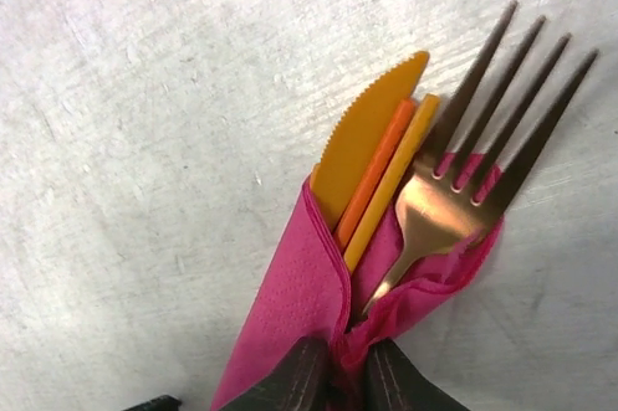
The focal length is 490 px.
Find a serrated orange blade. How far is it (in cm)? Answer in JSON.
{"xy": [357, 133], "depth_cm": 13.0}
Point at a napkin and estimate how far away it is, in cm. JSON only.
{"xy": [307, 297], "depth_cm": 14.7}
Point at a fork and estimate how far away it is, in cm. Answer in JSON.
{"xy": [440, 212], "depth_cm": 12.9}
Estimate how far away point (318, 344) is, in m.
0.132
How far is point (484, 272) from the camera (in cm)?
13.2
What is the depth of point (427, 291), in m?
0.132
